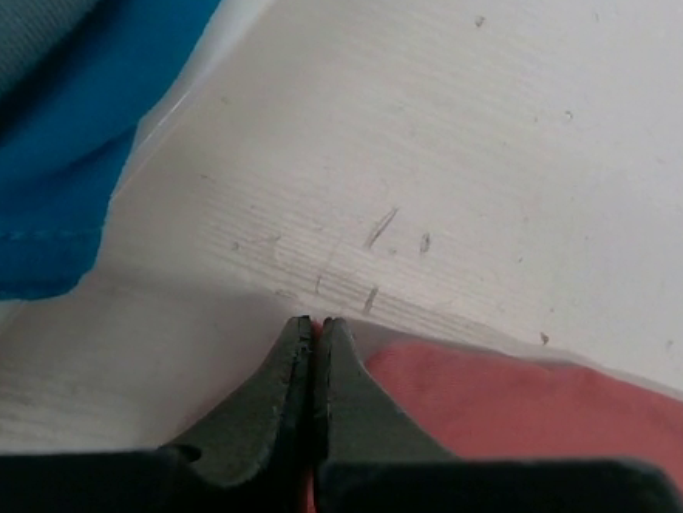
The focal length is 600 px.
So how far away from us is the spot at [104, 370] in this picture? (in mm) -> around 170 millimetres
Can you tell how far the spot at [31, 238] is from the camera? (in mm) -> around 71 millimetres
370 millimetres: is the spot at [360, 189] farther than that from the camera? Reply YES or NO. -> NO
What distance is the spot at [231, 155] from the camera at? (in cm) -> around 17.7 centimetres
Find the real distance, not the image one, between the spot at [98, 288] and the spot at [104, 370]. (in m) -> around 0.023 metres
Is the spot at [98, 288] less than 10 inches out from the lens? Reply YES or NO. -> YES
